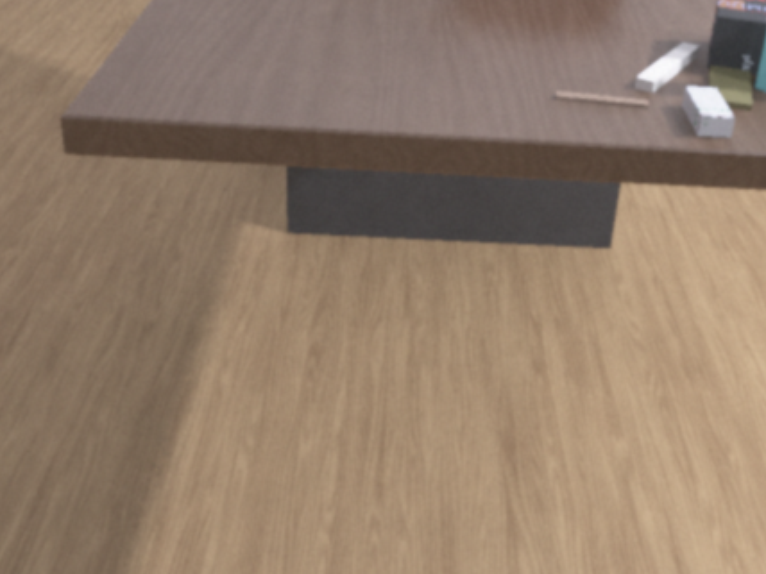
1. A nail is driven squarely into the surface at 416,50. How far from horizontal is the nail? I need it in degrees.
90°
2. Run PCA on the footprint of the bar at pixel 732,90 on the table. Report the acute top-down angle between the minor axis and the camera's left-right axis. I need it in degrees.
15°
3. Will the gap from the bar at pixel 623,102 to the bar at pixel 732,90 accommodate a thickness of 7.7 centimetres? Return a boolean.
false
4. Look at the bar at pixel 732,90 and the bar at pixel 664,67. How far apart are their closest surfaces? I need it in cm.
2.1 centimetres
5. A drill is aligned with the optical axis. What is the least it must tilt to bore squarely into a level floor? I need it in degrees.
59°
